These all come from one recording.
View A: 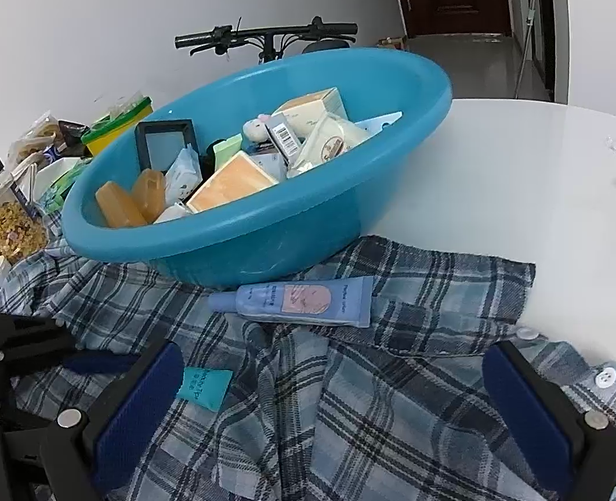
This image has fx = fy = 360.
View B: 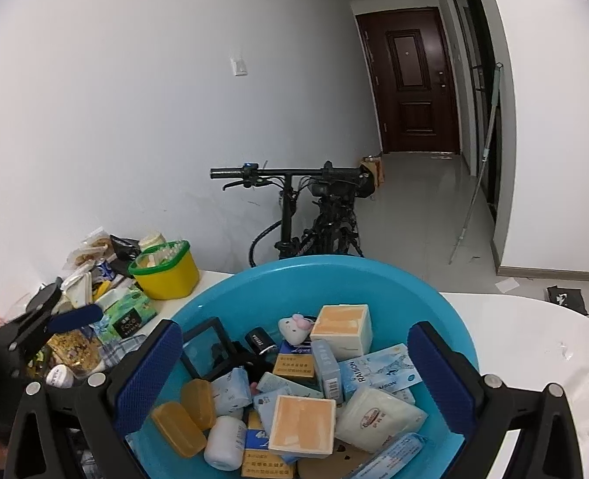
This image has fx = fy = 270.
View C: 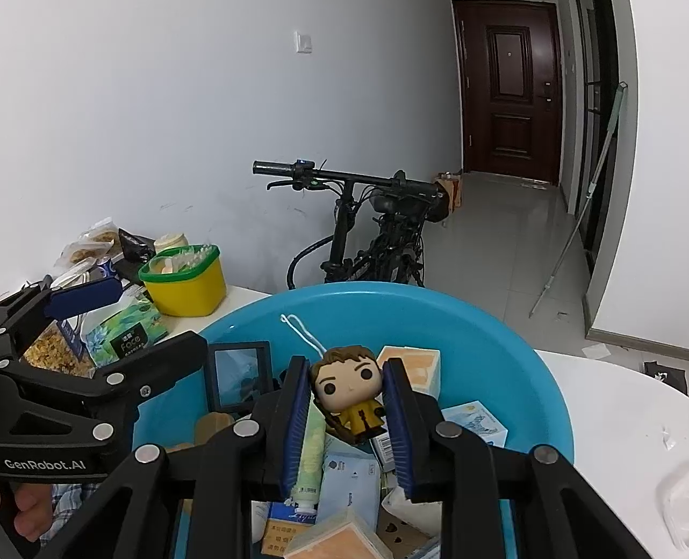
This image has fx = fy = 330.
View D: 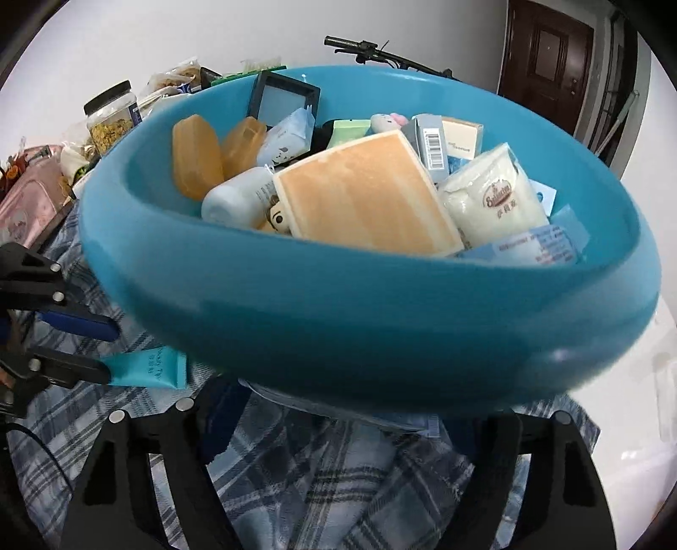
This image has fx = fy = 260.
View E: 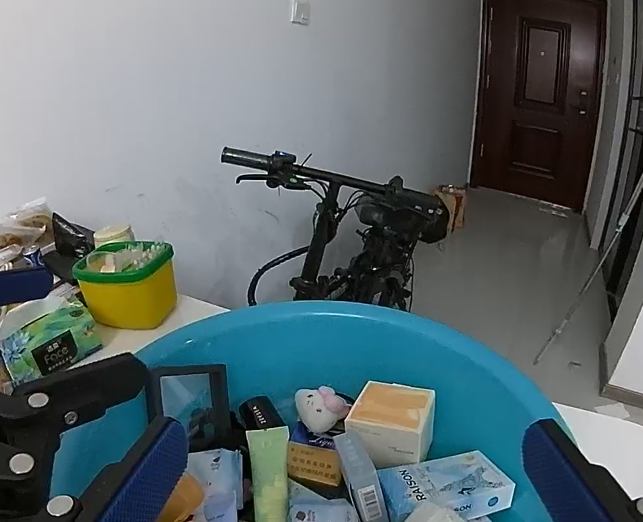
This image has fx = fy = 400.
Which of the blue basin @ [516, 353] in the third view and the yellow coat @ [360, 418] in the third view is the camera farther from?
The blue basin.
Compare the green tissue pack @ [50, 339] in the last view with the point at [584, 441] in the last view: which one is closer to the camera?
The point at [584, 441] in the last view.
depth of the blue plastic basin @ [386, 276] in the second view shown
0.308 m.
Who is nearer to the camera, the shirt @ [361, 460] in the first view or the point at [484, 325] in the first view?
The shirt @ [361, 460] in the first view.
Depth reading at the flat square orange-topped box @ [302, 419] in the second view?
0.182 m.
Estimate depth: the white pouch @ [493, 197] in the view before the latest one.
0.114 m.
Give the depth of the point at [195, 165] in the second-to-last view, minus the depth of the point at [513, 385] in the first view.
0.045 m.
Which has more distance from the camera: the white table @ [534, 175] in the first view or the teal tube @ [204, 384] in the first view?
The white table.
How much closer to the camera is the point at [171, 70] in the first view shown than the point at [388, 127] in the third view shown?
0.817 m.
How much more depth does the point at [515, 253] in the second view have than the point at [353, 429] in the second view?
0.943 m.
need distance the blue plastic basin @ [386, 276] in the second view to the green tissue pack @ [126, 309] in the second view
0.460 m.
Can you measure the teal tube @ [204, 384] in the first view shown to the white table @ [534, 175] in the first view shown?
0.310 m.
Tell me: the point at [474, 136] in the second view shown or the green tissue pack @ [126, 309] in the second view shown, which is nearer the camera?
The green tissue pack @ [126, 309] in the second view shown.
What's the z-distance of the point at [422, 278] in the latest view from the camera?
2.187 m.
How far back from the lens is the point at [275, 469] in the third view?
0.068 m.
